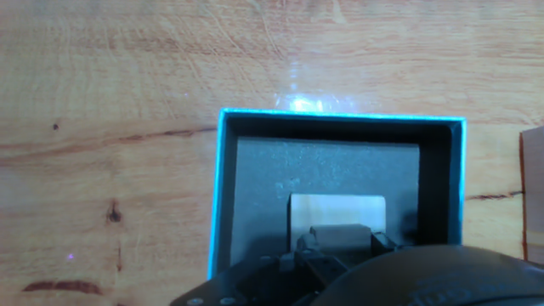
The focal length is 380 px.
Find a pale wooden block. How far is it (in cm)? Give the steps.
Location: (318, 209)
Opposite edges: (291, 222), (385, 222)
Apparent size = 385 - 291 = 94 px
Real size ≈ 5.7 cm
Depth = focal length × real size / apparent size = 380 × 5.7 / 94 = 23.0 cm
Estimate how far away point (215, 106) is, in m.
0.308
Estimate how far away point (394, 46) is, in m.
0.307
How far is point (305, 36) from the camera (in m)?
0.310
